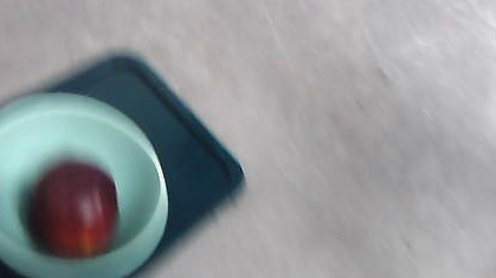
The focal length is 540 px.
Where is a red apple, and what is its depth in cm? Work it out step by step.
Pixel: (75, 200)
Opposite edges: (29, 209), (117, 209)
Span in pixels = 117 - 29 = 88 px
Real span ≈ 5.7 cm
Depth = focal length × real span / span in pixels = 540 × 5.7 / 88 = 35.0 cm
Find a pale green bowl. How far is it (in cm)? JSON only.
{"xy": [40, 130], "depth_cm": 37.1}
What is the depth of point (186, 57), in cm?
50.3
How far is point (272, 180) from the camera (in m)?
0.47
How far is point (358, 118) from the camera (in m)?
0.54
